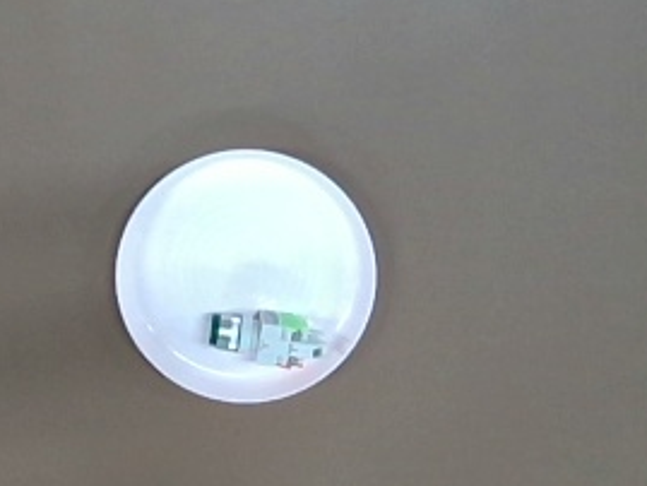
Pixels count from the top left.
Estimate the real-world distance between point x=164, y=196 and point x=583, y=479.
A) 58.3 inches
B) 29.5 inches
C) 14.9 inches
C
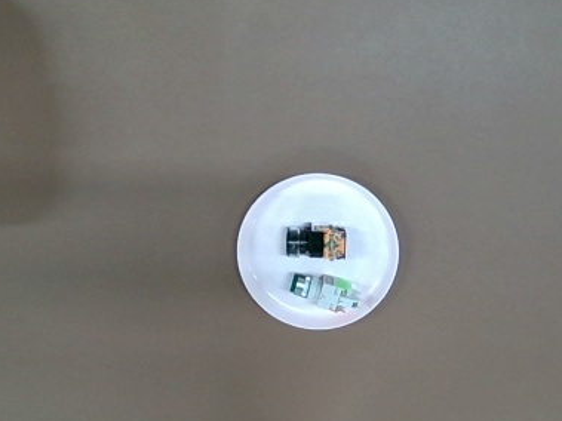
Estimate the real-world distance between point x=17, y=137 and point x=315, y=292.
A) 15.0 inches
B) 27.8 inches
A
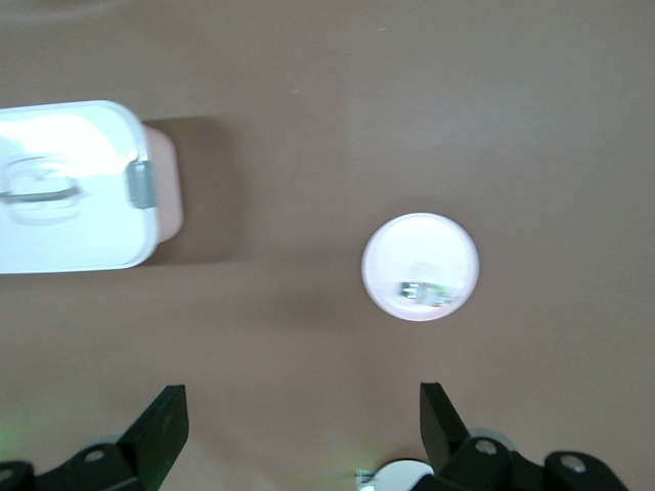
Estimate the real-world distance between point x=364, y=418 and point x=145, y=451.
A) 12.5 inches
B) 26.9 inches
B
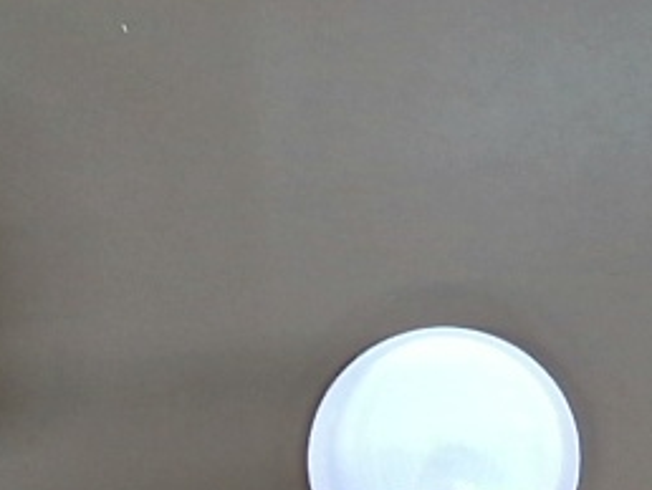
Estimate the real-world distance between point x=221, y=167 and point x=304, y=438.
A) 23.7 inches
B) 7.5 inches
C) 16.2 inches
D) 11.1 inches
B
